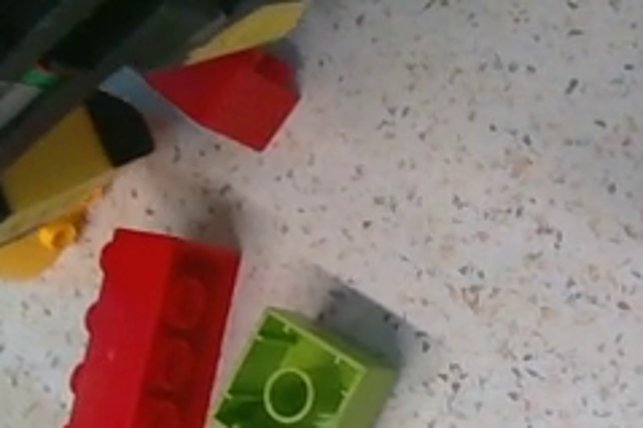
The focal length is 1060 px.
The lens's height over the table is 9.8 inches.
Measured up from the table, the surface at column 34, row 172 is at 2.3 inches.
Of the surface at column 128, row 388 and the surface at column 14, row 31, the surface at column 128, row 388 is lower.
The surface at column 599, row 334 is 0.0 inches above the table.
